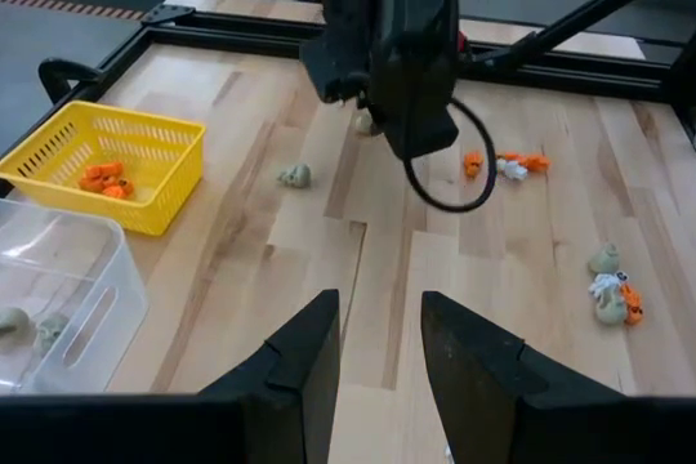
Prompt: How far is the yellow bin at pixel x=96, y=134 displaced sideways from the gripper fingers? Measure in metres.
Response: Left by 0.274 metres

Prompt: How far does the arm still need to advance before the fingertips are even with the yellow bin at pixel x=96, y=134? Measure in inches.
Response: ~13.9 inches

